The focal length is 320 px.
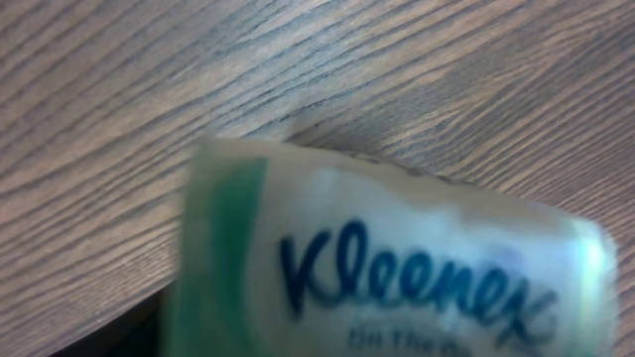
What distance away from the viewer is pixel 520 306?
13.4 cm

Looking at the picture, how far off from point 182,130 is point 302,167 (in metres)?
0.06

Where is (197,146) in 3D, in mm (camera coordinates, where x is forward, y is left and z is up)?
(141, 53, 14)

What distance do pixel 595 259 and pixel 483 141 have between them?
0.08 m

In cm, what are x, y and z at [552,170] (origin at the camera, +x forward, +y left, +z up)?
(14.5, -10.6, 0.4)

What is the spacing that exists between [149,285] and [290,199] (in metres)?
0.08

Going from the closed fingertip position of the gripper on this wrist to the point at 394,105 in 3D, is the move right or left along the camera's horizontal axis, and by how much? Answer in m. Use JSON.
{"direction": "right", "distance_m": 0.034}

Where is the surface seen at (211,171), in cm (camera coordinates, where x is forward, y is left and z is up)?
(14.2, 4.7, 0.4)

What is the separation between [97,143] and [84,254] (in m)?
0.05

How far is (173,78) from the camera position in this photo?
5.37 inches

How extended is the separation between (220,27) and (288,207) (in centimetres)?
8.0

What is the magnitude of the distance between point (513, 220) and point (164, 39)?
0.17 meters

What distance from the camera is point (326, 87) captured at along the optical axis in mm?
138

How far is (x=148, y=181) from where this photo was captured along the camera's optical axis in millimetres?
143

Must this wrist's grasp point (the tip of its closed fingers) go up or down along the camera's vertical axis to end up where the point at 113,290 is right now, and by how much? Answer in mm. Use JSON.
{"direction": "down", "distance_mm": 18}

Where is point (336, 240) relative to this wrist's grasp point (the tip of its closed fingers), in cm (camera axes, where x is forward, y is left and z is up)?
(3.0, -0.8, 1.0)

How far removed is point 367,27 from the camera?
135 mm

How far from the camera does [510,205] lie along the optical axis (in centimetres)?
14.6

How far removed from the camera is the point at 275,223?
0.415 ft

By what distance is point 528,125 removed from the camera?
0.14 m

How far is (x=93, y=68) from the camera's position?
13.5 cm

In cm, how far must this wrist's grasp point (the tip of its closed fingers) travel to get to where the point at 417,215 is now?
5.7
